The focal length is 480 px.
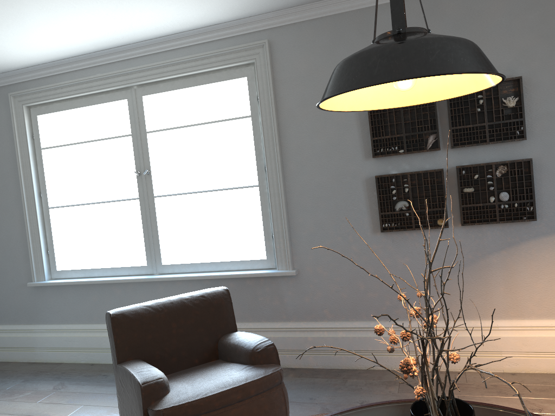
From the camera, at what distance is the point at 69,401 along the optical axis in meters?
3.61

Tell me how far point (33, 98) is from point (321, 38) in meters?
2.72

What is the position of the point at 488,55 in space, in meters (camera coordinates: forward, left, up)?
(3.23, -1.42, 1.01)

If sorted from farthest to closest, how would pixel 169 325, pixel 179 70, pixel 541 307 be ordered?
pixel 179 70 → pixel 541 307 → pixel 169 325

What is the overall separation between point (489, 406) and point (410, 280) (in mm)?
1618

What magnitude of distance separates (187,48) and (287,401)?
2.80 m

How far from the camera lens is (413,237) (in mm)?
3473

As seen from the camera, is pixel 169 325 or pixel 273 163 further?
pixel 273 163

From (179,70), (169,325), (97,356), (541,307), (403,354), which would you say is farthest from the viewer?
(97,356)

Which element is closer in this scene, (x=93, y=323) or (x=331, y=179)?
(x=331, y=179)

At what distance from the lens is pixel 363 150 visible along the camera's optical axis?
11.6 feet

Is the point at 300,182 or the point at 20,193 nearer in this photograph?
the point at 300,182

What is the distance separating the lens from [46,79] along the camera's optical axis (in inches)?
172

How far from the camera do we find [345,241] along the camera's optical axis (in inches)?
143

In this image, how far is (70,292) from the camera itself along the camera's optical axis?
14.7ft

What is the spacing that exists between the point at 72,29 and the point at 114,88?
71 cm

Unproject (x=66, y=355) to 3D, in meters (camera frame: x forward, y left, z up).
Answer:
(4.49, 1.97, -1.41)

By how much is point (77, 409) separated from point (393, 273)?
2.48 meters

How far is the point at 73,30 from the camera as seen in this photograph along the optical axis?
11.6 ft

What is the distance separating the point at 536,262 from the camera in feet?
10.6

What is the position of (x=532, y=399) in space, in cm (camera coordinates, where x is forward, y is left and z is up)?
(290, -154, -118)

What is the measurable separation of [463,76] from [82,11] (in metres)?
2.73

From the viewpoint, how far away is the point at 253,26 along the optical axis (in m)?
3.70
